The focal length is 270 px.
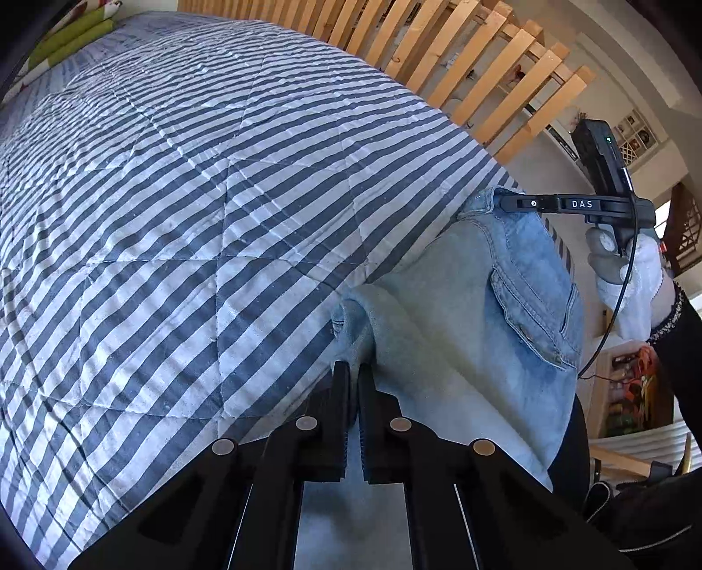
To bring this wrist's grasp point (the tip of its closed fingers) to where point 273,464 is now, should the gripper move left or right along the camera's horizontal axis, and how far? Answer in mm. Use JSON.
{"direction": "left", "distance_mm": 21}

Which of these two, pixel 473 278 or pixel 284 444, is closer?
pixel 284 444

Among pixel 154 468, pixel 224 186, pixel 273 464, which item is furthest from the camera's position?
pixel 224 186

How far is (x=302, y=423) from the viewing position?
0.080m

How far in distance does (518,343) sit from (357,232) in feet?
0.544

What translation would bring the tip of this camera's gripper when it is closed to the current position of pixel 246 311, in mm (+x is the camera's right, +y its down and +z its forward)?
(-66, -27, 32)

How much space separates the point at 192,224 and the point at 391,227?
0.161 metres

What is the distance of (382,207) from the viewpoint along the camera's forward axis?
230 mm

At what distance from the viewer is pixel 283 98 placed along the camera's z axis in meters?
0.247

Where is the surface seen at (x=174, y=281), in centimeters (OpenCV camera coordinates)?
(-11.7, -1.2, 15.0)

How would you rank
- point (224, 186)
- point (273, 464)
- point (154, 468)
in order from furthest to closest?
point (224, 186) > point (154, 468) > point (273, 464)

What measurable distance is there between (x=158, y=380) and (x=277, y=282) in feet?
0.339

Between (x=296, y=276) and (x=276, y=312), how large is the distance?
30mm

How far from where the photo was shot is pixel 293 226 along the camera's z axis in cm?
19.5

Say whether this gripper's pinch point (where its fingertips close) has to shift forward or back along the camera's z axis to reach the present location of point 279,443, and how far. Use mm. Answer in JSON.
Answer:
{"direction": "back", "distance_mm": 61}

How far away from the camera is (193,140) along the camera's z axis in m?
0.188

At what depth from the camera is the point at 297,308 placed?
175 mm

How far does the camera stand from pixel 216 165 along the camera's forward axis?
0.188 meters

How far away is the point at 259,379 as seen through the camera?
0.150 meters

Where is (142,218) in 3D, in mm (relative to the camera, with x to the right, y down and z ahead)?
(-158, -61, 152)

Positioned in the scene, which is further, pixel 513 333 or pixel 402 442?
pixel 513 333

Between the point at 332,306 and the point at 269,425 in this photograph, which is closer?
the point at 269,425

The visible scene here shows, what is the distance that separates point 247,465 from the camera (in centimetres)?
6.6

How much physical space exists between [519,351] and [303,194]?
0.739 ft

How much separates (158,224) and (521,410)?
323 mm

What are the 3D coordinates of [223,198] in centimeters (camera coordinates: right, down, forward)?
(-9.9, -7.8, 18.2)

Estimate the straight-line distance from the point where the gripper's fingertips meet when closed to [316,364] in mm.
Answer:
40
